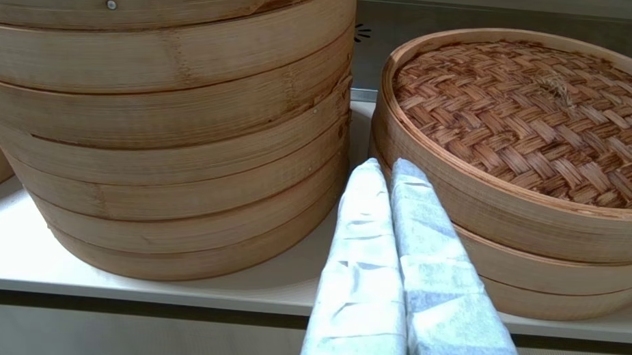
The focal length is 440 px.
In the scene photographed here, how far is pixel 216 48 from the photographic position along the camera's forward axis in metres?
0.226

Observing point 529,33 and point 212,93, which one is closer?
point 212,93

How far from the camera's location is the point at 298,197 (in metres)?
0.328

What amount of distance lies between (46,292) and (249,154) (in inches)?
7.92

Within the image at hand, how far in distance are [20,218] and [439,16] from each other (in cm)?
61.9

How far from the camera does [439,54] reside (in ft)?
1.280

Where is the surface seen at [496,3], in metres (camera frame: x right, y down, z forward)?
(0.301, -0.291, 0.715)

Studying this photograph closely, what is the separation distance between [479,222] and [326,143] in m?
0.121

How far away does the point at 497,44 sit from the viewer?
405mm

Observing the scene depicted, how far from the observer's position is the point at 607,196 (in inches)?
10.22

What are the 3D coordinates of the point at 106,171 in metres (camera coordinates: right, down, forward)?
(-0.120, -0.004, 0.263)

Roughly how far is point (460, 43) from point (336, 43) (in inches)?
7.01

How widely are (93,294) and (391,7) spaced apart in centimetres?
60.4

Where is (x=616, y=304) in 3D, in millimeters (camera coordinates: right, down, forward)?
(217, 91, 298)

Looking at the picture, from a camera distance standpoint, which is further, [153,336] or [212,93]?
[153,336]

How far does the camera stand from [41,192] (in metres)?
0.301

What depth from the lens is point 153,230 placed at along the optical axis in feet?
0.963

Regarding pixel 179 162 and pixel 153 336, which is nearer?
pixel 179 162

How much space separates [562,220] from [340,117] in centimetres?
16.9

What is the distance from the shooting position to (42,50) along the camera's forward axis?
21.7 centimetres

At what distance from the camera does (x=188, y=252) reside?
311mm
